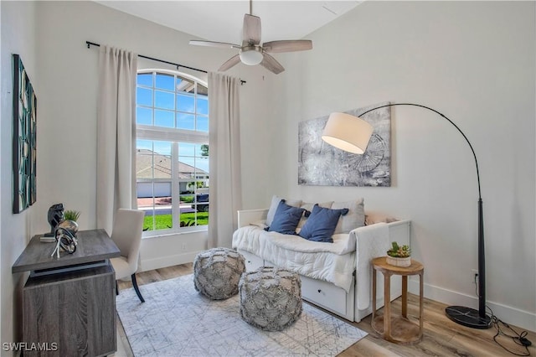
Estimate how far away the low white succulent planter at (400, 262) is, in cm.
217.2
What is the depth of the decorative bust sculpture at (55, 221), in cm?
244.3
